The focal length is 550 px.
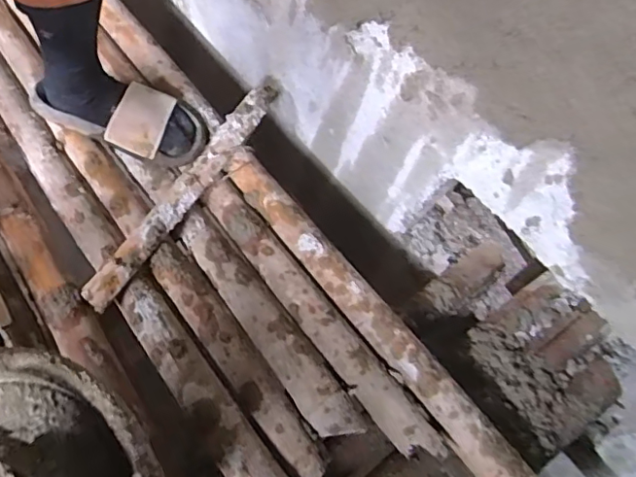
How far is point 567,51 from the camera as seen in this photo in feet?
1.548

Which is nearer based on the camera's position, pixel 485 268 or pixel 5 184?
pixel 5 184

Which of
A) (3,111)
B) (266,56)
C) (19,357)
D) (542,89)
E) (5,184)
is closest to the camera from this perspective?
(19,357)

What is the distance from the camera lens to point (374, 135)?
762 mm

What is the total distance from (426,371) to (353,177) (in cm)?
32.0

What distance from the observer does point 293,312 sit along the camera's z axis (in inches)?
27.96

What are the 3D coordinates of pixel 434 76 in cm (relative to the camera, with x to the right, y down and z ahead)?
(12.7, -18.3, 61.3)

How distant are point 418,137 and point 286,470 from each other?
16.36 inches

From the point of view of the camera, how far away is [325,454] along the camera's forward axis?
25.74 inches

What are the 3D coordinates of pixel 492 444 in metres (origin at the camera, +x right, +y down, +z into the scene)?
(0.185, 0.219, 0.656)

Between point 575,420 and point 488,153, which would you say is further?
point 575,420

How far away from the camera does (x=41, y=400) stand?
1.495 ft

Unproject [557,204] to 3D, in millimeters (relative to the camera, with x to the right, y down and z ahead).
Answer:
(238, -38, 585)

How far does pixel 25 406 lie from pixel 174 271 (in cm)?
27.5

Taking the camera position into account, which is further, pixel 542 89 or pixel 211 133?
pixel 211 133

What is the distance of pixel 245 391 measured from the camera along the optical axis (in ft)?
2.163

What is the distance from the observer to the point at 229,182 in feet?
2.560

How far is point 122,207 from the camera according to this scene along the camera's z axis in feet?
2.396

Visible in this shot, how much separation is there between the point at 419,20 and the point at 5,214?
1.858 ft

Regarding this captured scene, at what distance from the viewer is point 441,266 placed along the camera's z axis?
0.858m

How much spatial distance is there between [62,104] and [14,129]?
91 millimetres

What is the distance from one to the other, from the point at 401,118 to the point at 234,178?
24.6 cm

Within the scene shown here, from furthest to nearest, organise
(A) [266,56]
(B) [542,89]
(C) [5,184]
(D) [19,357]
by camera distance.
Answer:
1. (A) [266,56]
2. (C) [5,184]
3. (B) [542,89]
4. (D) [19,357]
